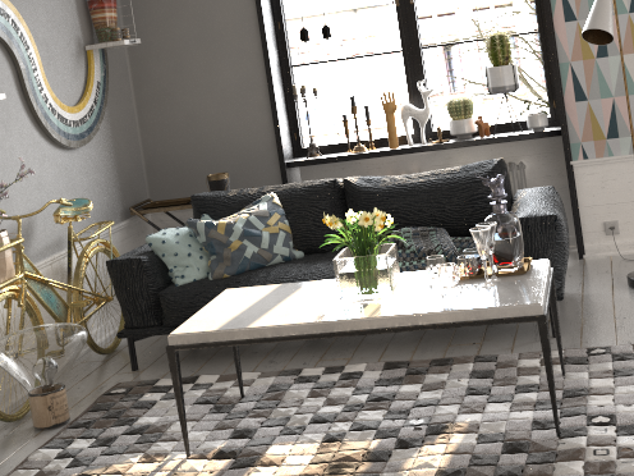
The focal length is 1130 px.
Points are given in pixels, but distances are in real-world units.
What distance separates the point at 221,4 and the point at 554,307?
3.39 m

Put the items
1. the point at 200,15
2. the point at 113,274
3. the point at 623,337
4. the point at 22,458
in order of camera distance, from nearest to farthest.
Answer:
the point at 22,458
the point at 623,337
the point at 113,274
the point at 200,15

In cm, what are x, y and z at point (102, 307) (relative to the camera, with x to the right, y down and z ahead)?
(-126, 40, 680)

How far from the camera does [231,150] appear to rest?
24.1 ft

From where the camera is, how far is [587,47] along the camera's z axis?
22.0 ft

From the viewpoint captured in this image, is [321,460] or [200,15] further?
[200,15]

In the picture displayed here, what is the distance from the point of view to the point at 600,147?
6.80 m

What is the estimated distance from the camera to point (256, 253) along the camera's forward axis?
5936 millimetres

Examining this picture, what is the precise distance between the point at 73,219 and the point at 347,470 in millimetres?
2487

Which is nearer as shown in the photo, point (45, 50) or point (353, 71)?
point (45, 50)

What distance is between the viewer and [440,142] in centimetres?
705

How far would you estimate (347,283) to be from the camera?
4.53 meters

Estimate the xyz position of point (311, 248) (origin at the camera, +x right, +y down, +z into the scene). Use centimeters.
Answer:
(-3, 5, 618)

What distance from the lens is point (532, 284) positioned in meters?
4.37

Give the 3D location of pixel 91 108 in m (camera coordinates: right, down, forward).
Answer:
(-1.35, -0.78, 6.75)

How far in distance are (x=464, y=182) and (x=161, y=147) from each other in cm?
239

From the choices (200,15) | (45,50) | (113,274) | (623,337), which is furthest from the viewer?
(200,15)

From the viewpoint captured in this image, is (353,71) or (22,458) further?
(353,71)

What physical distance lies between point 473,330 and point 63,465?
211 cm

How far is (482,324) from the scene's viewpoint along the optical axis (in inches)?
163

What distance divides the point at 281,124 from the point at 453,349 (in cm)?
235

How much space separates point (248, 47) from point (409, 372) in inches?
112

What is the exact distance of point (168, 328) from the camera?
586 cm
